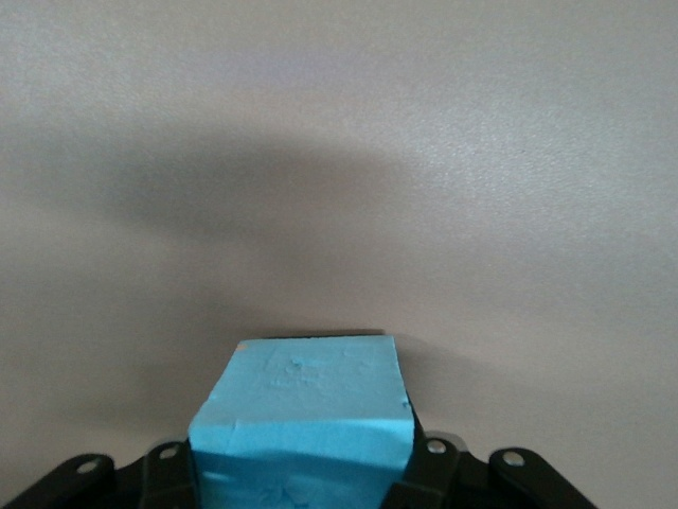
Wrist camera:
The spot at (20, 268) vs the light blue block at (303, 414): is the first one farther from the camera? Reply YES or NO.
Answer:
YES
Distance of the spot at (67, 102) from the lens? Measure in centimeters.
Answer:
15.5 cm
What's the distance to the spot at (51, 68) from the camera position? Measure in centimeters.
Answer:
15.3 cm
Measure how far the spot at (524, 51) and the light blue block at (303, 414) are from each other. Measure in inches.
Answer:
5.6 in
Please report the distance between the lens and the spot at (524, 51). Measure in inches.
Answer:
5.7 in
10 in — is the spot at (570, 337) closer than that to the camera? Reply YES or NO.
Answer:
YES
